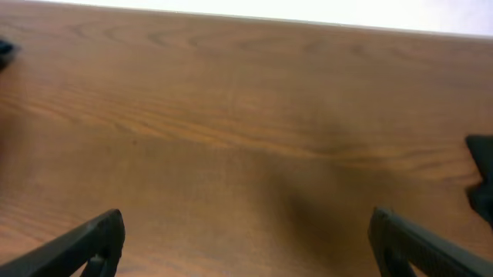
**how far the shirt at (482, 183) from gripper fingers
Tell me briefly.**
The gap between the jaw tips and the shirt at (482, 183) is about 389 mm.

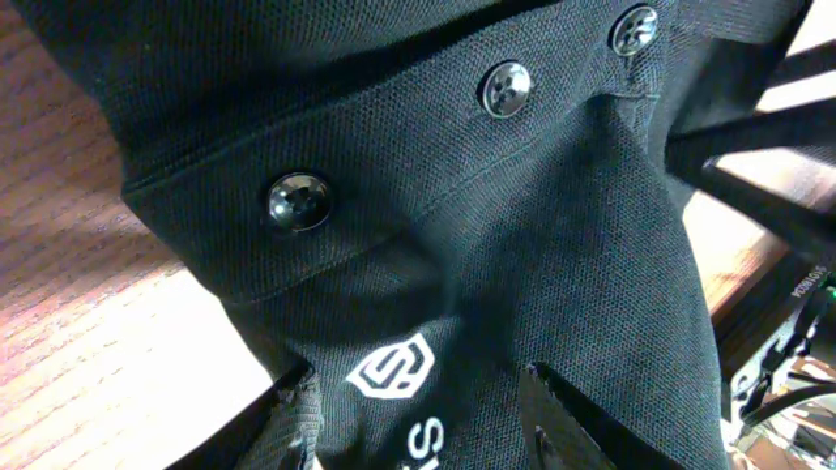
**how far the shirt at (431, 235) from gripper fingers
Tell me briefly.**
The gap between the jaw tips and the shirt at (431, 235) is about 34 mm.

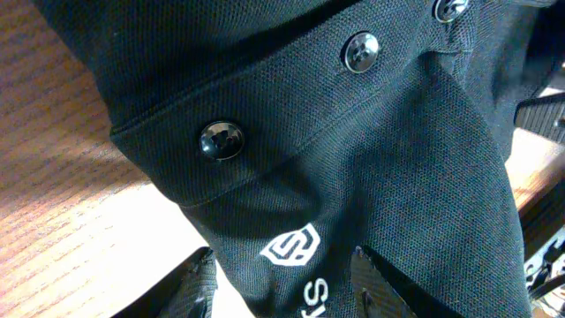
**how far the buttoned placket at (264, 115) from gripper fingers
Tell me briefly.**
The gap between the jaw tips and the buttoned placket at (264, 115) is about 49 mm.

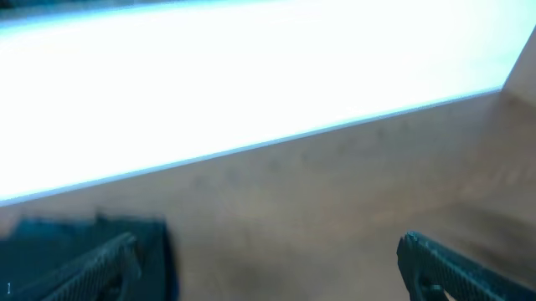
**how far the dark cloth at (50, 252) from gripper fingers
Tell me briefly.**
The gap between the jaw tips and the dark cloth at (50, 252) is about 446 mm.

